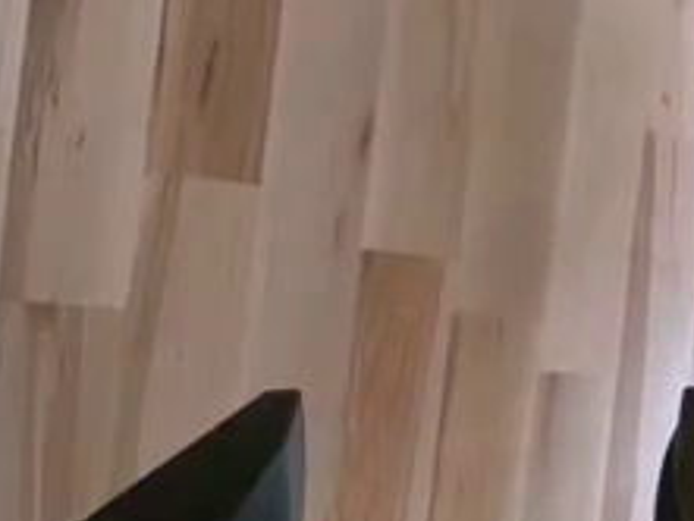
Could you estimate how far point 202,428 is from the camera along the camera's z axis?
1.231ft

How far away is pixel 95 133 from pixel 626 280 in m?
0.239

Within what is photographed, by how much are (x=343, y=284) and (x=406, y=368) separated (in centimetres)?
4.5

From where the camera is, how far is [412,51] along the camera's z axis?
1.314 feet

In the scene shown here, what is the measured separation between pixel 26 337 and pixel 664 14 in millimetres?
304

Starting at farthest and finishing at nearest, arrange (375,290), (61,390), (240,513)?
(375,290), (61,390), (240,513)

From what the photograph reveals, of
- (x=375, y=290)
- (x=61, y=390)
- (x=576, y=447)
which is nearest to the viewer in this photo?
(x=61, y=390)

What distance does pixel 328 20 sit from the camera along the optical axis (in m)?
0.386

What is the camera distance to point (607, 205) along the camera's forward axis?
44.4 cm

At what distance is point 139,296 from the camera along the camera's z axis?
0.363 meters

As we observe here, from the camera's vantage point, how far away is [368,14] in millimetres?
392

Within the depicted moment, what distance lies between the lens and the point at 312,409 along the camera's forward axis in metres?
0.392

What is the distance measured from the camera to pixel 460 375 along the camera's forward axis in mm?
418

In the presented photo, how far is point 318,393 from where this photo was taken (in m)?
0.393

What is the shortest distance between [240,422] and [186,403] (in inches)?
11.17

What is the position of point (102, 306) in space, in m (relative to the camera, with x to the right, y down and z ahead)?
(-0.084, 0.016, 0.358)

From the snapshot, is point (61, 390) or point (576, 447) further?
point (576, 447)

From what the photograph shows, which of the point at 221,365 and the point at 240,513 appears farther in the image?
the point at 221,365

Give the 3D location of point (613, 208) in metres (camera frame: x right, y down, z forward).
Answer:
(0.119, -0.023, 0.445)

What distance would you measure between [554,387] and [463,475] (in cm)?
5.6

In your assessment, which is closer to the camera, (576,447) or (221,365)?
(221,365)

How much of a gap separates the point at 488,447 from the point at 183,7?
21.5 centimetres

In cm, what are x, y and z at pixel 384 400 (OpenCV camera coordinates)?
(1.6, 5.6, 40.5)
